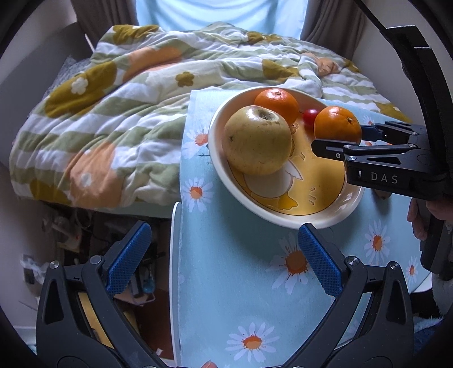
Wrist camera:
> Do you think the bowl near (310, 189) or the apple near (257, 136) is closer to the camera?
apple
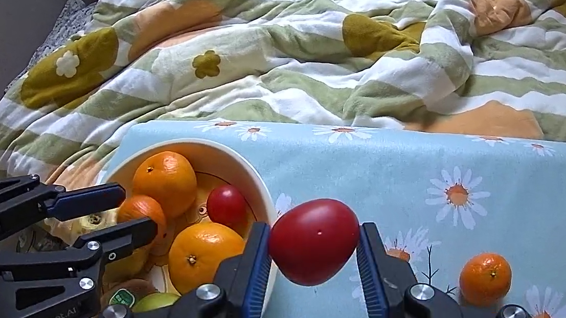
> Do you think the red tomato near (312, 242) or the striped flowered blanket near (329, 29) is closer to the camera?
red tomato
